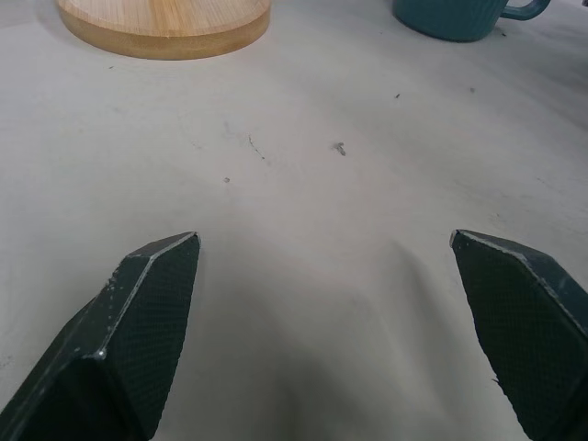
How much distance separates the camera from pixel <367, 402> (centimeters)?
9.7 cm

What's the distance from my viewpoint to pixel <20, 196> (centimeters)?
12.6 cm

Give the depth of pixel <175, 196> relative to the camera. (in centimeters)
13.4 cm

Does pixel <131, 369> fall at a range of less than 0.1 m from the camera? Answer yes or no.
yes

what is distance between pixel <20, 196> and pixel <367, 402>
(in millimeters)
133 mm

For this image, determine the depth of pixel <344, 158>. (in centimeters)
15.8 cm

